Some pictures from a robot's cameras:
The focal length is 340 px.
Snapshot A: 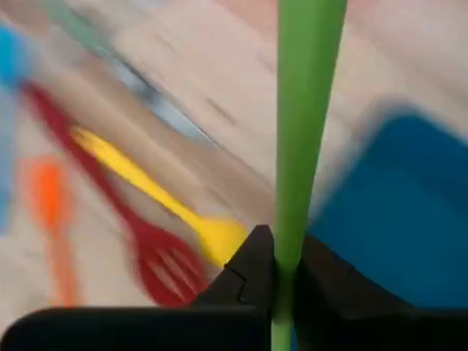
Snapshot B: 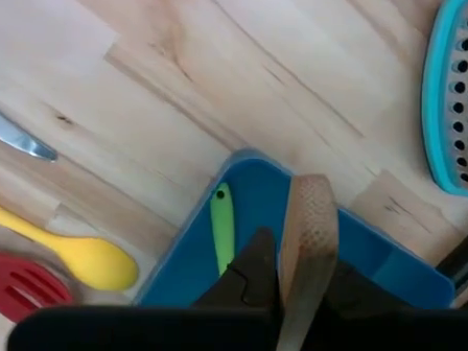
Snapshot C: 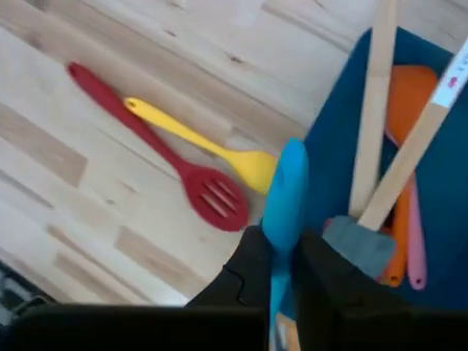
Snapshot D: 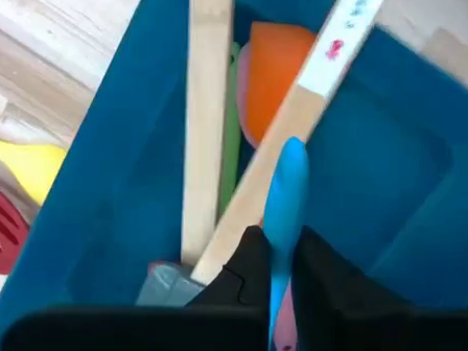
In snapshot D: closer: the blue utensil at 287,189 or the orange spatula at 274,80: the blue utensil
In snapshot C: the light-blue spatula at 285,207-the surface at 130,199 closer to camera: the light-blue spatula at 285,207
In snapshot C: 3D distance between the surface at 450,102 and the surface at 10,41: 48.1 centimetres
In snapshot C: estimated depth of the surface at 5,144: 46.5 centimetres
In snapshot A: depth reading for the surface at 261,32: 29.3 centimetres
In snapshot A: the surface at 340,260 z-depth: 7.8 centimetres
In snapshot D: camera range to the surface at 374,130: 19.4 centimetres
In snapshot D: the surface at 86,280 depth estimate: 23.4 centimetres
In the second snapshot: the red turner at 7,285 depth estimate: 27.3 centimetres
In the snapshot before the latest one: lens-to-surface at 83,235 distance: 45.7 centimetres
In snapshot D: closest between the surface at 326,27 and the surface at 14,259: the surface at 326,27
